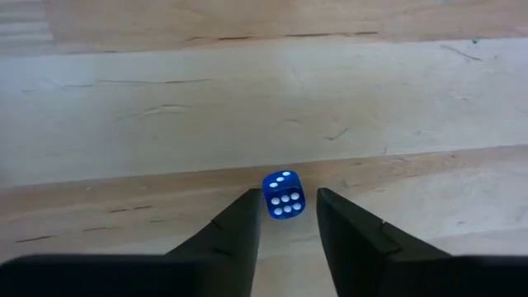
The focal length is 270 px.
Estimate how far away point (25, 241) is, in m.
0.110
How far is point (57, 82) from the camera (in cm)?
8.7
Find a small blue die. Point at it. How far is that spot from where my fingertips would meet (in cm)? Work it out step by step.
Where the fingertips would meet: at (291, 197), depth ≈ 11.0 cm
Small blue die: at (281, 182), depth ≈ 10.0 cm
Ahead = object depth - fingertip depth = 10.0 - 11.0 = -1.0 cm
Right of the fingertips ≈ -0.4 cm
Down from the fingertips ≈ -0.7 cm
Distance = sqrt(ahead^2 + right^2 + down^2) = sqrt((-1.0)^2 + (-0.4)^2 + (-0.7)^2) = 1.3 cm
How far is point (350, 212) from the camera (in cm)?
8.1
